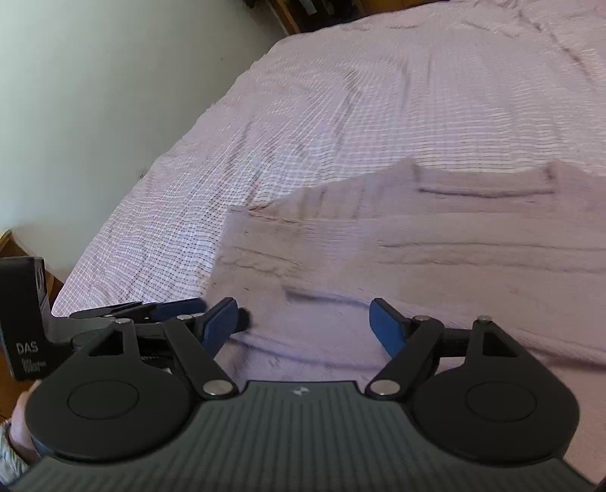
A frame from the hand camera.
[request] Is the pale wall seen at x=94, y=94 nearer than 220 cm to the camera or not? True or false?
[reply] True
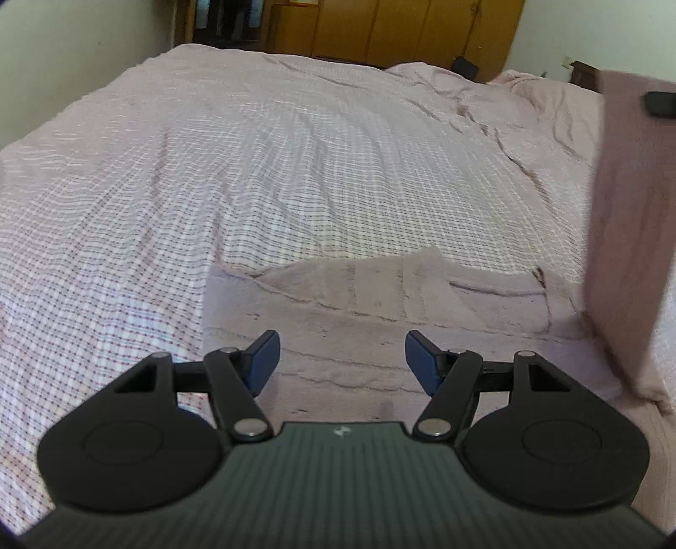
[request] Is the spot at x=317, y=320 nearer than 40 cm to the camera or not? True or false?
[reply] True
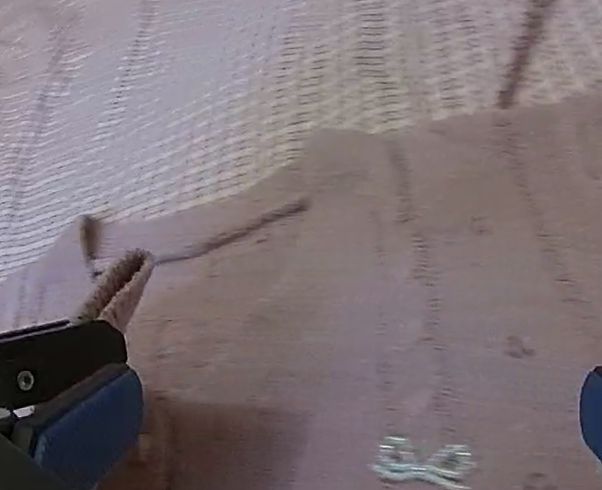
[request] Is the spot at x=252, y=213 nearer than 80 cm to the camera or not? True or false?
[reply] True
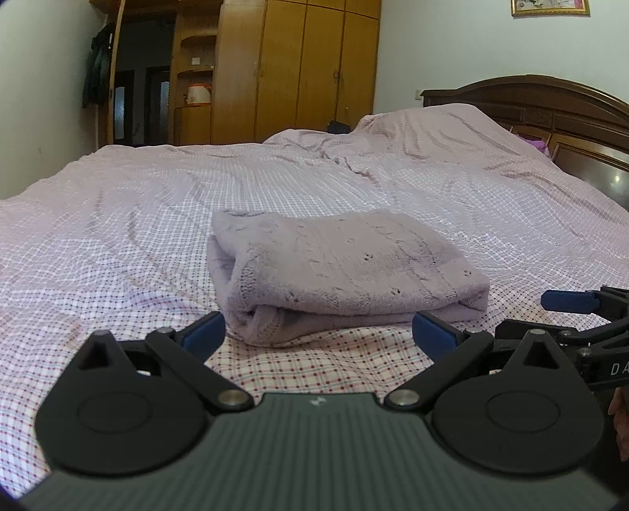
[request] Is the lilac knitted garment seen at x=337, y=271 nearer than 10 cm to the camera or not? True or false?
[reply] False
